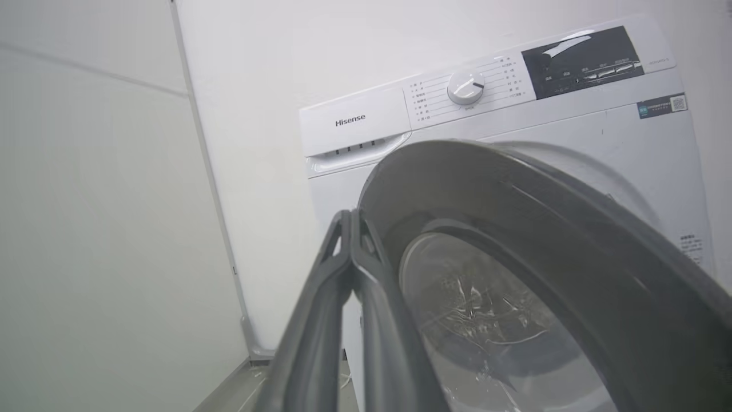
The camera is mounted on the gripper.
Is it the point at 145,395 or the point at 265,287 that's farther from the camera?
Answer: point at 265,287
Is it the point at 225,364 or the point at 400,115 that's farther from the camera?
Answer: point at 225,364
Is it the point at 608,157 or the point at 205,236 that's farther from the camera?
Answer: point at 205,236
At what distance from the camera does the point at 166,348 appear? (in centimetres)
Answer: 90.4
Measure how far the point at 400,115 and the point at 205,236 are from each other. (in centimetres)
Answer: 102.2
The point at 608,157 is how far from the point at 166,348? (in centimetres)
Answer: 127.0
